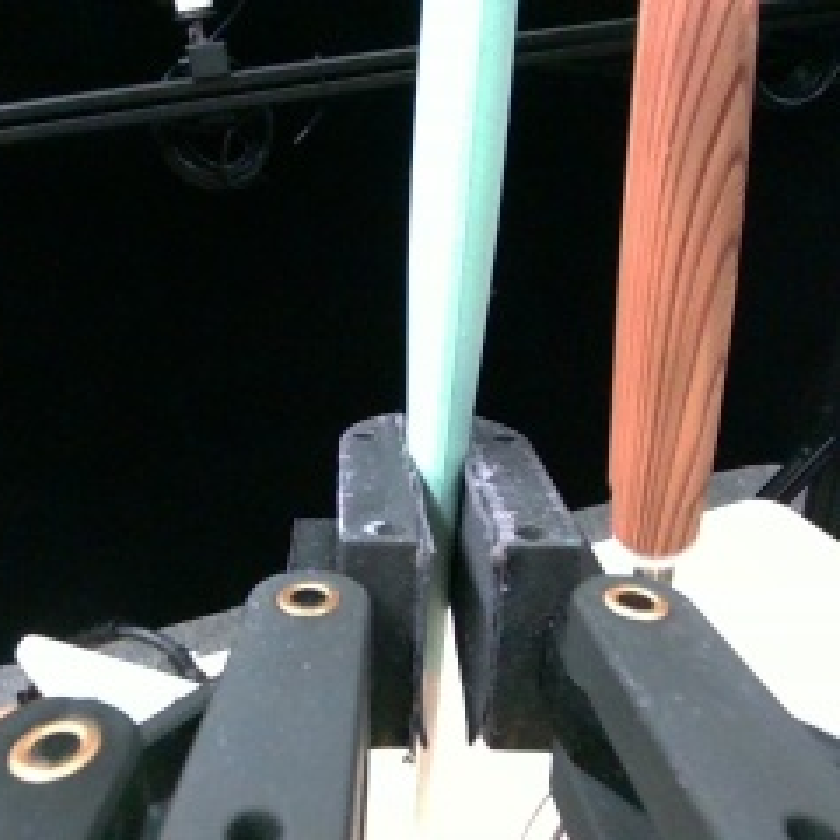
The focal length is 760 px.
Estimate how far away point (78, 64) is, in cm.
88.2
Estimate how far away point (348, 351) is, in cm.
116.5
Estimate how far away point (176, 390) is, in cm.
112.7
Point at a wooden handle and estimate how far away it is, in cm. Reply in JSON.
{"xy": [666, 376], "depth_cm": 13.3}
